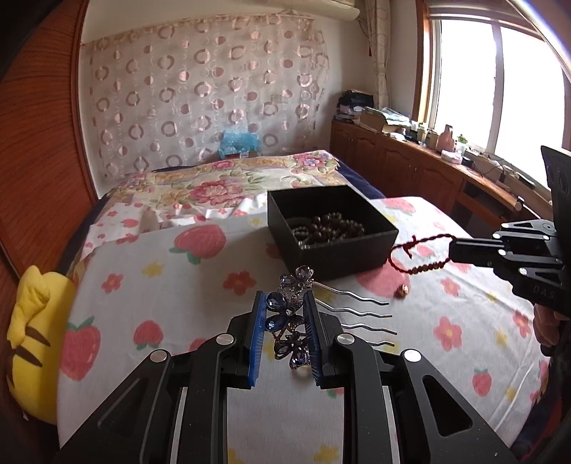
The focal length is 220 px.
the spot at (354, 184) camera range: 1162 mm
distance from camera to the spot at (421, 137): 1433 mm
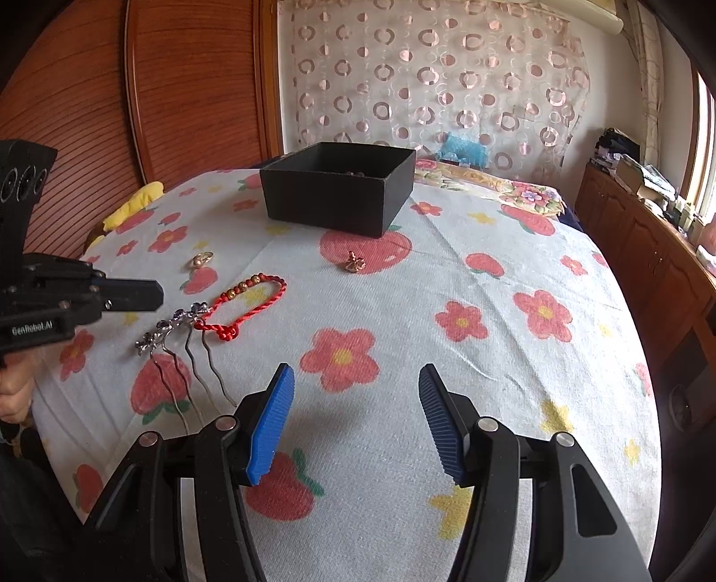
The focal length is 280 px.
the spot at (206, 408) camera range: 128 mm
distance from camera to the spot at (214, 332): 166 mm
